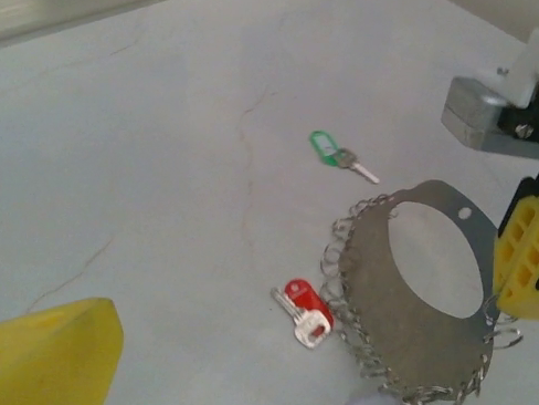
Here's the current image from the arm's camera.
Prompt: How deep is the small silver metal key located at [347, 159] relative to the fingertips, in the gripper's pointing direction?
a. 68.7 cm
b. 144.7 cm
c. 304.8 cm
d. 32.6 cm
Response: d. 32.6 cm

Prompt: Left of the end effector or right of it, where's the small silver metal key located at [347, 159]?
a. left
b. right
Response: b. right

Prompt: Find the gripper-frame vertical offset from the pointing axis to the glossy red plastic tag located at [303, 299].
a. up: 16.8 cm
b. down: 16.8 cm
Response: b. down: 16.8 cm

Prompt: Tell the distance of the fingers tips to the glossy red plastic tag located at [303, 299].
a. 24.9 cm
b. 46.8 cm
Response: a. 24.9 cm

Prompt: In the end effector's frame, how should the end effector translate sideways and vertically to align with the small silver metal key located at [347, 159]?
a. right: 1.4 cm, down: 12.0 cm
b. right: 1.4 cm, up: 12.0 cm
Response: a. right: 1.4 cm, down: 12.0 cm

